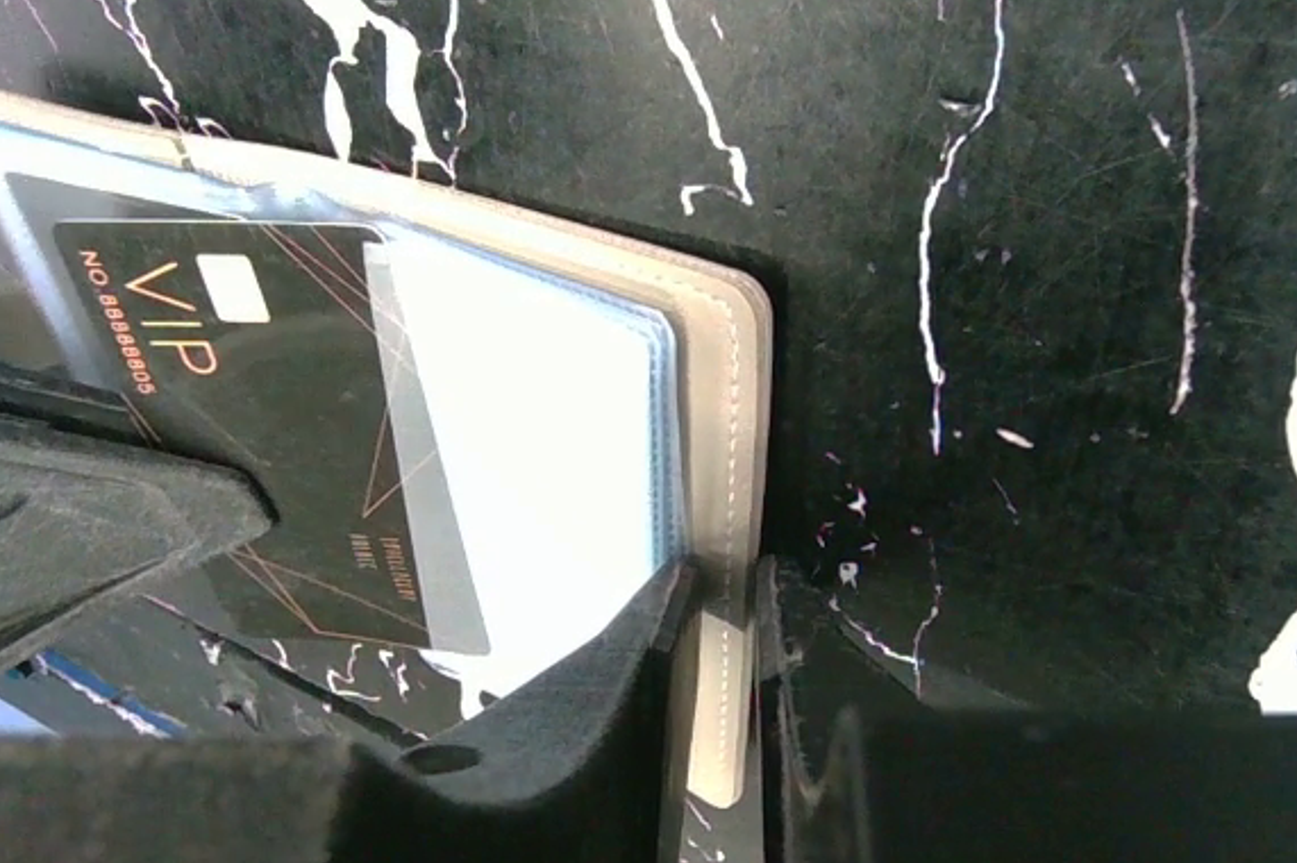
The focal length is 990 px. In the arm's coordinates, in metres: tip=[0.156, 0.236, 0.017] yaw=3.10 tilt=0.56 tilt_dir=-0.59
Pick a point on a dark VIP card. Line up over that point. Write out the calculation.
Dark VIP card: at (246, 321)
Where the gripper would land: (722, 578)
Error right in the image ≈ -0.082 m
Error up in the image ≈ 0.029 m
Image right, in the arm's axes = (cos(yaw), sin(yaw)) = (cos(3.10), sin(3.10)) = (-0.999, 0.042)
Image up, in the arm's axes = (-sin(yaw), cos(yaw)) = (-0.042, -0.999)
Move = error right × image right + error up × image up = -0.082 × (-0.999, 0.042) + 0.029 × (-0.042, -0.999) = (0.081, -0.032) m
Goal = tip + move = (0.156, 0.236) + (0.081, -0.032) = (0.237, 0.204) m
Length of the move = √(0.081² + (-0.032)²) = 0.087 m
Lined up before the move (within 0.02 m)? 0.087 ≥ 0.02, so no
